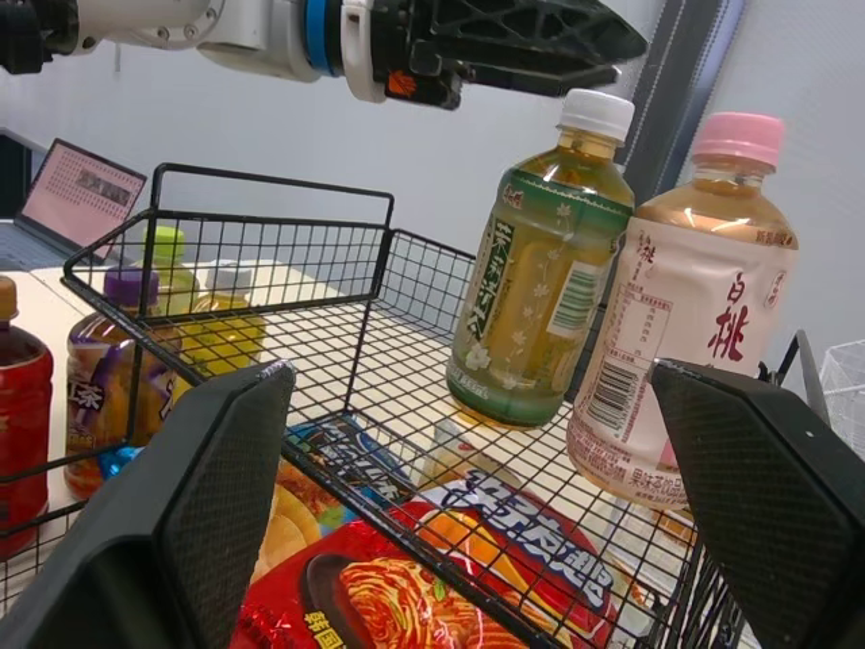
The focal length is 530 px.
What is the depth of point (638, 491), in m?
0.206
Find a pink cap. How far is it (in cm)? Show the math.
Location: (727, 134)
Opposite edges: (700, 130), (782, 143)
Size in the image = sqrt((782 - 700)^2 + (143 - 130)^2) = 83 px
Physical size ≈ 2.8 cm
Distance from the camera = focal length * physical size / size in the image = 530 * 2.8 / 83 = 17.9 cm
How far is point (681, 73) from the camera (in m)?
0.676
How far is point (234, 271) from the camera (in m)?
0.346
